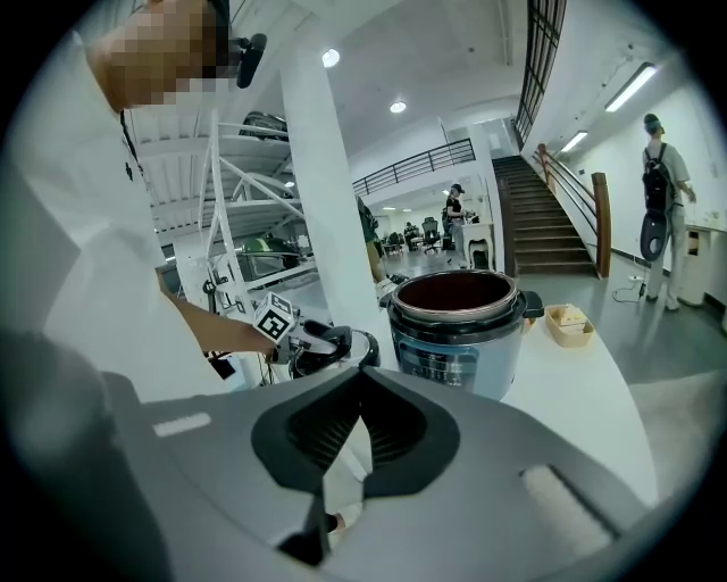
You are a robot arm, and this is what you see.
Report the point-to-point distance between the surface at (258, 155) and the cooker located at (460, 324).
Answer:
Roughly 1.43 metres in a straight line.
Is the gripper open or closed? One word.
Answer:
Closed
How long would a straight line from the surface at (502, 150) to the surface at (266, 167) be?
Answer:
It's about 7.00 metres.
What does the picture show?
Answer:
A fisheye view past a gripper shows an open electric cooker on a white table, a person in white beside it, and a large room with stairs and other people behind.
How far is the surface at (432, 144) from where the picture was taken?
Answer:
4.94 metres.
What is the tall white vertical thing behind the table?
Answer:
A pillar
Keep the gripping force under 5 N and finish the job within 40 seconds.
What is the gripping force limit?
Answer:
5 N
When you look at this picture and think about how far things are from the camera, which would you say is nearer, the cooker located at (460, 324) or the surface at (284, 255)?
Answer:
The cooker located at (460, 324) is closer.
